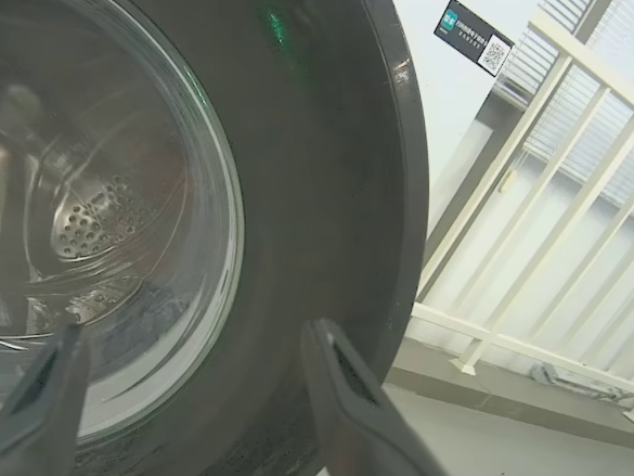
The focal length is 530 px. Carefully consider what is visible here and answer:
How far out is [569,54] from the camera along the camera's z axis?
1499 mm

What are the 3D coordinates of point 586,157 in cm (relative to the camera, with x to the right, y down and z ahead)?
(75.2, -22.2, 166.1)

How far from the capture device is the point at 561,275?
1.802 m

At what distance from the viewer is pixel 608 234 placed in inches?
68.91

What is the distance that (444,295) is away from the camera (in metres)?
1.686

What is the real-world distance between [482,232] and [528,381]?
2.110ft

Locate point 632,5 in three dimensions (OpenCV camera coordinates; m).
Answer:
(0.819, -0.608, 1.575)

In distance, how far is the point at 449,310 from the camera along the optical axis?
67.41 inches

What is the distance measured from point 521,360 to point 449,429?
534mm

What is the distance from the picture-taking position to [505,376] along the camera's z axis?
6.187ft

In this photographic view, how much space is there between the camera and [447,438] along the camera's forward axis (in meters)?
1.444

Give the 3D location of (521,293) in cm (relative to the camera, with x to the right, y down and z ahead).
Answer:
(62.4, 17.7, 175.7)

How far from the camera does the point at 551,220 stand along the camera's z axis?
170.5 cm

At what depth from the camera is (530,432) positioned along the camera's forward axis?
1.760 m

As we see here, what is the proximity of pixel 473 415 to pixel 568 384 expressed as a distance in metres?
0.564
